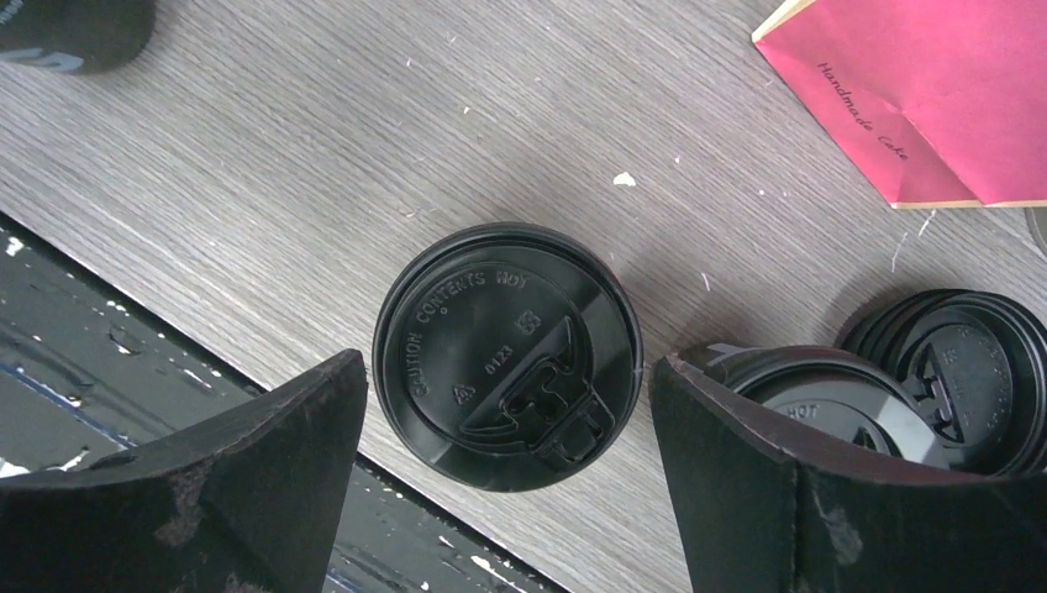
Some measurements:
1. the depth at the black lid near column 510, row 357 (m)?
0.167
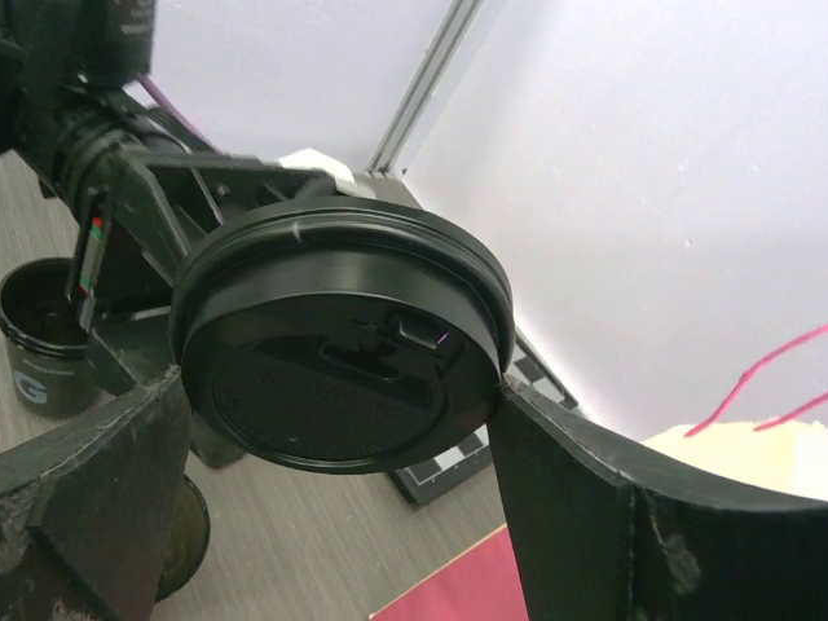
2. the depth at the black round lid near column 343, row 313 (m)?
0.115
